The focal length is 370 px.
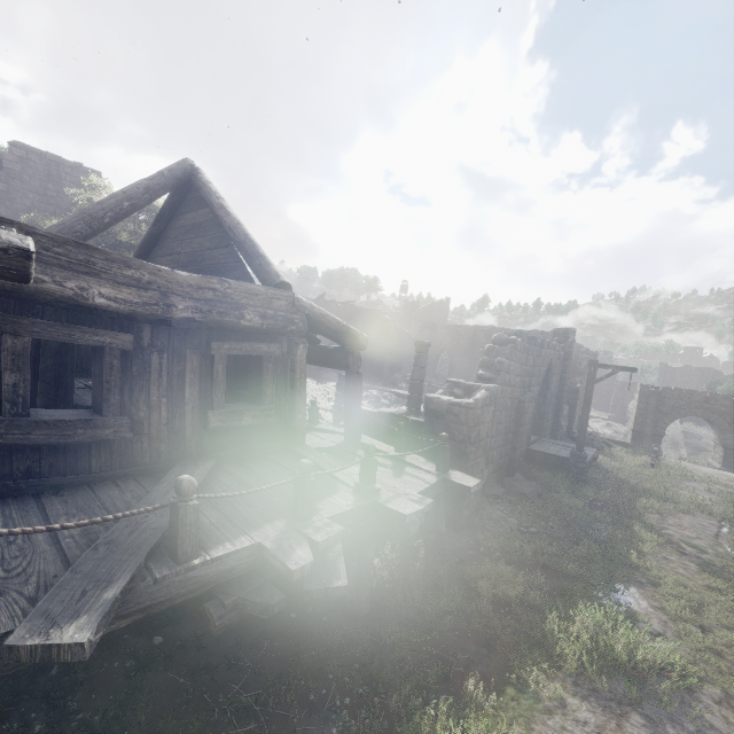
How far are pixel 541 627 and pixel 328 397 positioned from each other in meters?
15.3

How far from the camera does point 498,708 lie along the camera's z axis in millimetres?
4277

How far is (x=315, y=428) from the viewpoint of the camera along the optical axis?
9.71m

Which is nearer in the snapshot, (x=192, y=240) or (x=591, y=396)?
(x=192, y=240)

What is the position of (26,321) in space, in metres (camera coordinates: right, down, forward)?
(-3.85, -0.51, 4.16)

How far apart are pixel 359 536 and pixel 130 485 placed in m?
3.20

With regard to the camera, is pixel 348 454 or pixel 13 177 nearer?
pixel 348 454

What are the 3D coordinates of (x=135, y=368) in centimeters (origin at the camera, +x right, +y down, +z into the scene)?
(-322, 2, 511)

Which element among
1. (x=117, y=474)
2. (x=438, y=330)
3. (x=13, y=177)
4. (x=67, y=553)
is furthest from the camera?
(x=438, y=330)

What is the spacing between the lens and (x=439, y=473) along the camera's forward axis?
7.50m

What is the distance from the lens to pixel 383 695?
4.58m

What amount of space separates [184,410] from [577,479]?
514 inches

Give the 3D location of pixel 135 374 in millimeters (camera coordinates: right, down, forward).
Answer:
(-3222, 104, 5117)

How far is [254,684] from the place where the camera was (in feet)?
14.9

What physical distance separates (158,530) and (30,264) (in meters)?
2.75

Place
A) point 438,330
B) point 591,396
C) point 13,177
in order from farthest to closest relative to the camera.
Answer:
point 438,330 → point 13,177 → point 591,396

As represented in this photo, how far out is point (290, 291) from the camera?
6973 millimetres

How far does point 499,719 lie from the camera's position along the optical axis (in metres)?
4.27

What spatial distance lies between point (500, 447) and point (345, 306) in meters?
25.3

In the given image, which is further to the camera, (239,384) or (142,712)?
(239,384)

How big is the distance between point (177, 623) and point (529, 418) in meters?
12.8

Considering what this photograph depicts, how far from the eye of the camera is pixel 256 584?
4016 millimetres

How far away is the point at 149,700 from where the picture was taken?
13.7 ft
